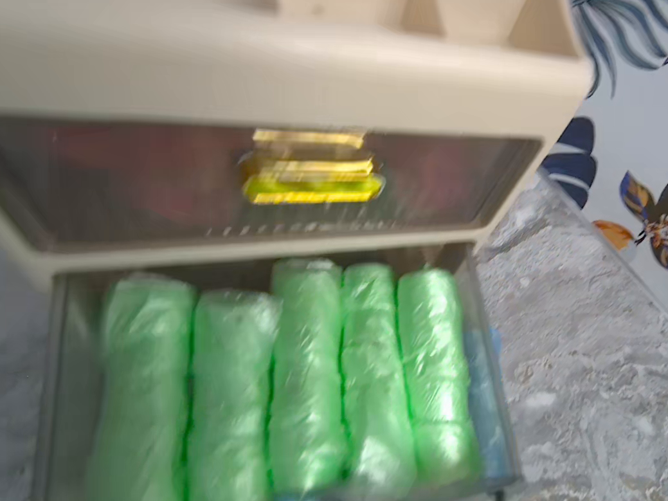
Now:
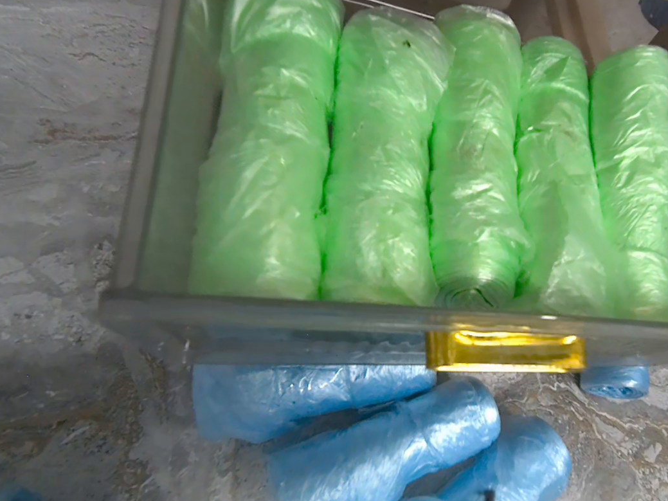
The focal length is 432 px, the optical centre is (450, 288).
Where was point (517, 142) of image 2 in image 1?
[341, 355]
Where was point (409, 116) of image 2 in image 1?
[247, 370]
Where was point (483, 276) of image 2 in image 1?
[307, 485]
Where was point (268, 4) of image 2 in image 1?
[130, 319]
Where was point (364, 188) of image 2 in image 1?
[211, 442]
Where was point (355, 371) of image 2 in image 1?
out of view
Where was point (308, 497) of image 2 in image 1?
out of view
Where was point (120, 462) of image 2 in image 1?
out of view
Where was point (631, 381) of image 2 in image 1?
hidden
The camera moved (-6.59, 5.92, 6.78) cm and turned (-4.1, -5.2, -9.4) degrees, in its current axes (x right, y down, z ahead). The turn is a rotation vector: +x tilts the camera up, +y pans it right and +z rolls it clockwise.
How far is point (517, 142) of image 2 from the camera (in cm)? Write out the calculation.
Same point in image 1: (341, 355)
Lens distortion: small, but non-square pixels can throw off triangulation
Estimated depth ≈ 16.5 cm
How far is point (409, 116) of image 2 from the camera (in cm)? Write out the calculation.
Same point in image 1: (247, 370)
Lens distortion: small, but non-square pixels can throw off triangulation
Estimated depth ≈ 14.0 cm
